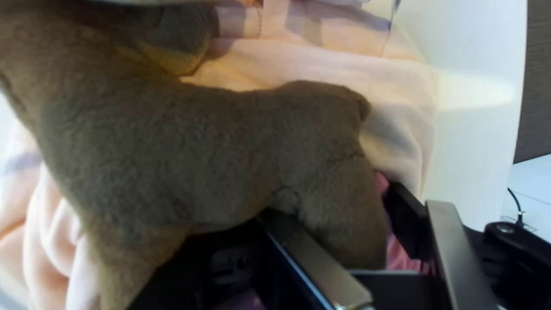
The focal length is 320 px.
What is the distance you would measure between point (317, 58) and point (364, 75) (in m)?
0.025

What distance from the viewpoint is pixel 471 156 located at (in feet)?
0.733

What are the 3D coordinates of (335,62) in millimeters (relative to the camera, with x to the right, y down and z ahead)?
(27, -45, 150)

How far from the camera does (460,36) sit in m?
0.195

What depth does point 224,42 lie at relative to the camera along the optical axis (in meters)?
0.142

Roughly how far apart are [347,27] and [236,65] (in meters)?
0.063

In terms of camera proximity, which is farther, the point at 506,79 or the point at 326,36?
the point at 506,79

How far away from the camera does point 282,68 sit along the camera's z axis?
5.73 inches

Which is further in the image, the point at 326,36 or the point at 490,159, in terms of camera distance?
the point at 490,159

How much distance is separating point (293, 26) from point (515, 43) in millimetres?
158

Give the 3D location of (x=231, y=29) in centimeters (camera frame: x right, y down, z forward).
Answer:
(-2.1, -5.8, 14.4)

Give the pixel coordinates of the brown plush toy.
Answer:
(206,159)

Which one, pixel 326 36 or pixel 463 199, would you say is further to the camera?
pixel 463 199

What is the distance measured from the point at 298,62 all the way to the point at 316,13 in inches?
1.18

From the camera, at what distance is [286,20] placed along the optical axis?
0.153m

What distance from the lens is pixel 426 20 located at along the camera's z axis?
18.6cm

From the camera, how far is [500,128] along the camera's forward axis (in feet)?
0.734

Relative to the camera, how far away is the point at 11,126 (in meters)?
0.143
